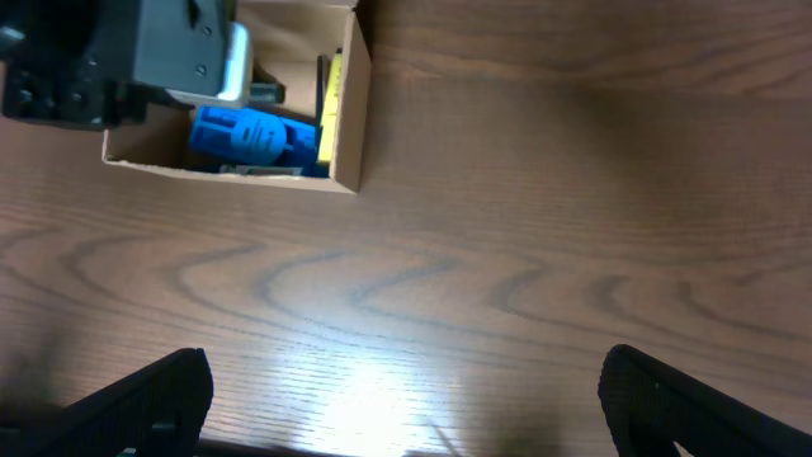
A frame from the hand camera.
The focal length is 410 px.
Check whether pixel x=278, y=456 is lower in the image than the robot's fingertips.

Yes

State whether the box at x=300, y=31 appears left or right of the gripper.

Left

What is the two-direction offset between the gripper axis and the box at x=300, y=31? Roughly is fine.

Left by 9 centimetres, up by 8 centimetres

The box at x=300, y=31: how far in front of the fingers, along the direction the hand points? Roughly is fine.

About 32 centimetres

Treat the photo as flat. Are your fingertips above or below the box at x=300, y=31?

Below

